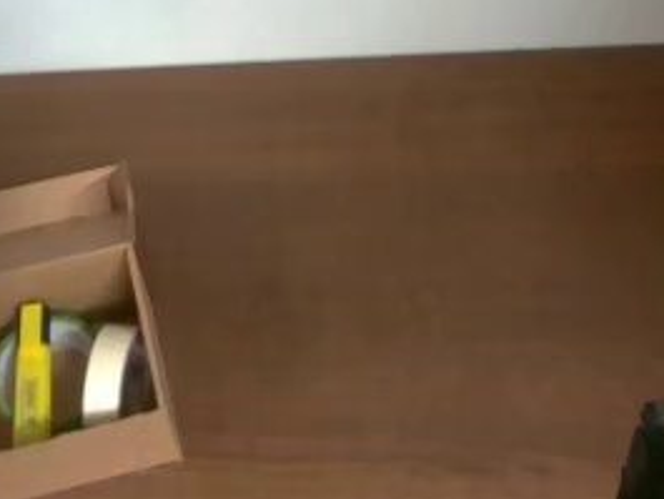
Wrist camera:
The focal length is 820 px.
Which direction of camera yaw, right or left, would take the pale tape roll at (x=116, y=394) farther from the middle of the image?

Right

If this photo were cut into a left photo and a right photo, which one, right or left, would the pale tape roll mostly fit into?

Left

